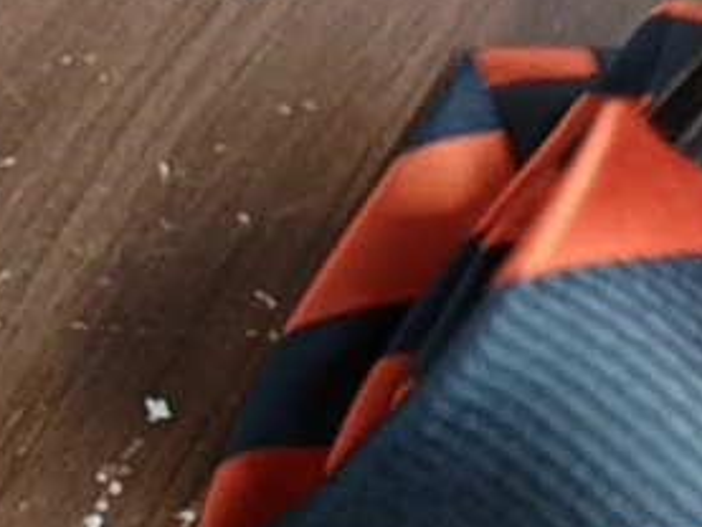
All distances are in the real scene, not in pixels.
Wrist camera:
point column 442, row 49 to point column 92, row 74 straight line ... 6 cm.
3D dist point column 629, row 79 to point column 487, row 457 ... 9 cm.
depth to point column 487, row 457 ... 6 cm.
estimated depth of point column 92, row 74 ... 13 cm.
